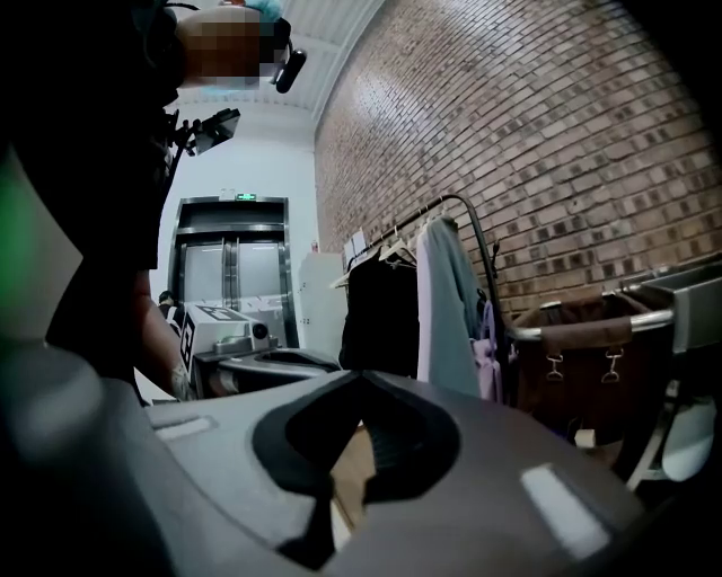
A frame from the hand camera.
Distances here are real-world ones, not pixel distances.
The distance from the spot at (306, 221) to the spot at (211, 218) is 168 cm.
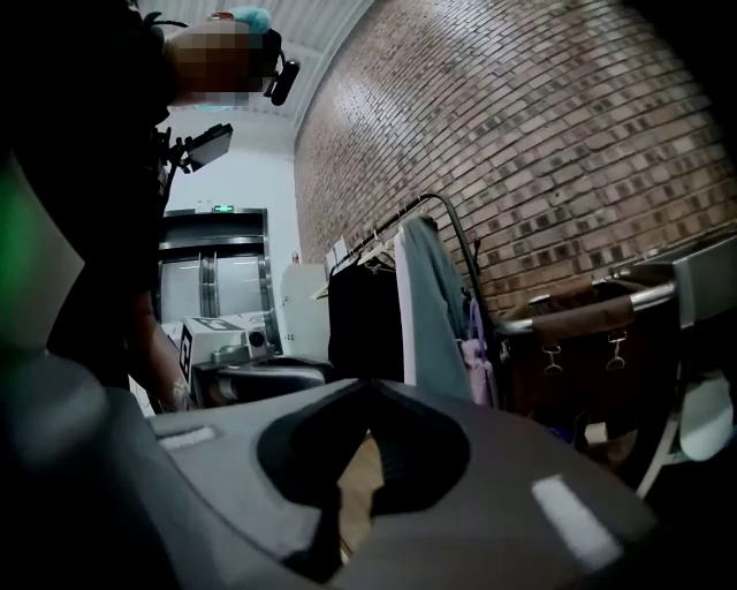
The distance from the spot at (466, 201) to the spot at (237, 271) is 300 cm.
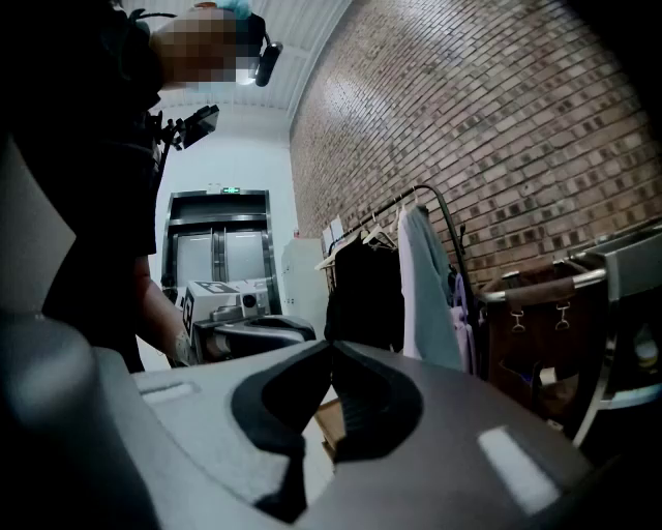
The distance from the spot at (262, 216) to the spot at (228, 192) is 85 cm.
